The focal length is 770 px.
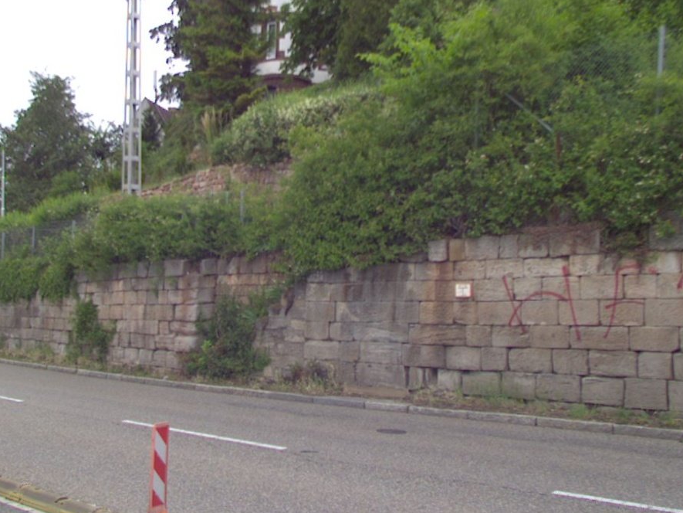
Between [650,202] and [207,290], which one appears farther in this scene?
[207,290]

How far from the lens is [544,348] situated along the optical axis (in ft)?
33.4

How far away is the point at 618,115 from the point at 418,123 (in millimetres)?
2592

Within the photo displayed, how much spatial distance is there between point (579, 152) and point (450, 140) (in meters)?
2.22

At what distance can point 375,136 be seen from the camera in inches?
472

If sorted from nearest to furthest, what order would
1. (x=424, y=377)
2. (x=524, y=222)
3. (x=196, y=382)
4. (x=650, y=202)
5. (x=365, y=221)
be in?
(x=650, y=202)
(x=524, y=222)
(x=424, y=377)
(x=365, y=221)
(x=196, y=382)

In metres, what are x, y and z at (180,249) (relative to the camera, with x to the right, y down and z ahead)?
(-3.12, -0.13, 14.64)

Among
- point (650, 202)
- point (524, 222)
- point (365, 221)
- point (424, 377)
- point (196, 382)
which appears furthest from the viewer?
point (196, 382)

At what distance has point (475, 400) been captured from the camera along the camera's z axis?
10.6 metres

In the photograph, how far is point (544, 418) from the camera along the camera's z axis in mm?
9736

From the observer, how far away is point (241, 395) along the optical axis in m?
12.6

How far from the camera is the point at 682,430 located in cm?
894

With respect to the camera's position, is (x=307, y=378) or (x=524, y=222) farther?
(x=307, y=378)

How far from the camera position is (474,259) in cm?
1083

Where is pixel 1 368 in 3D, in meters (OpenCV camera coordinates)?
(-8.62, 2.76, 18.52)

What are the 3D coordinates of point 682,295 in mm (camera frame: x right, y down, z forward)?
(3826, 441, 9386)

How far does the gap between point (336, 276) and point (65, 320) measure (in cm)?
902

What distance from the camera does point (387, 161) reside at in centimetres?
1173

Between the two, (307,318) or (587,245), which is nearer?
(587,245)

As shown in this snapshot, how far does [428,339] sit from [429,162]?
96.9 inches

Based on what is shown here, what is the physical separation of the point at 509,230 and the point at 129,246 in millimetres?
8493

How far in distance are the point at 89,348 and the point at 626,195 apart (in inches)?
478

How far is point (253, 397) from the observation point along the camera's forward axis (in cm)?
1242
